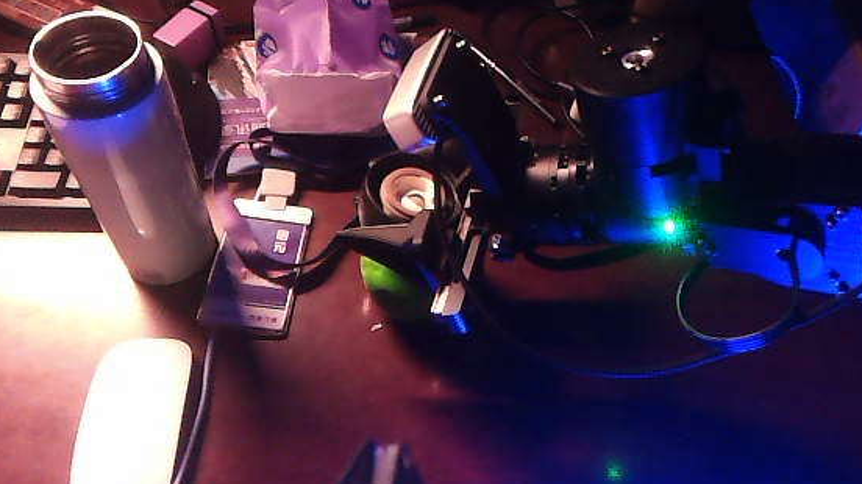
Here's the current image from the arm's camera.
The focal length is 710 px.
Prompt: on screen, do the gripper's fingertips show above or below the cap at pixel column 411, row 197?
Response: below

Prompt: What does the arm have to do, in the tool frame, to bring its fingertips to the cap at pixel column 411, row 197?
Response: left 2.0 centimetres, then down 14.7 centimetres, then forward 31.0 centimetres

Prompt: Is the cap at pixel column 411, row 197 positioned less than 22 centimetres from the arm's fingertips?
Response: no

